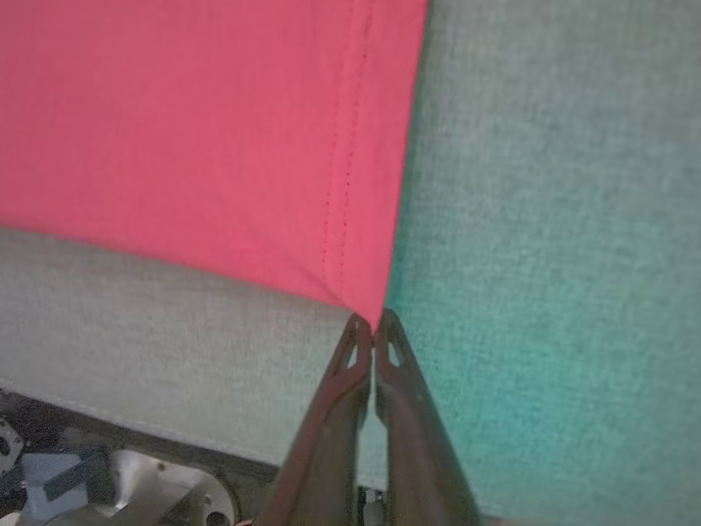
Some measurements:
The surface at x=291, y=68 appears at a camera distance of 10.1 cm.
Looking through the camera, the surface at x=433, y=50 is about 10.1 cm away.
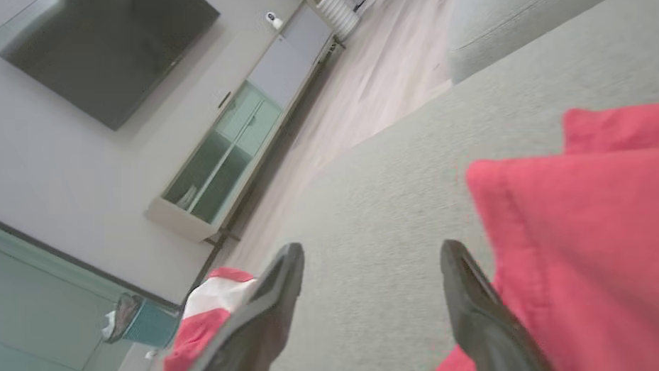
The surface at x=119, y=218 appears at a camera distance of 215.0 cm.
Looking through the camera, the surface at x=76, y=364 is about 228.9 cm away.
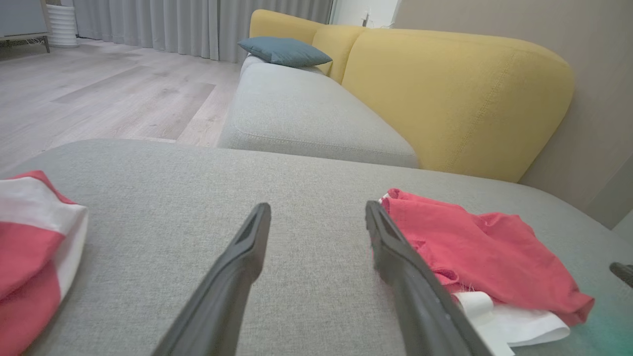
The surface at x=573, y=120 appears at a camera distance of 64.1 cm.
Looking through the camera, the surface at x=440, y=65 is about 72.1 cm away.
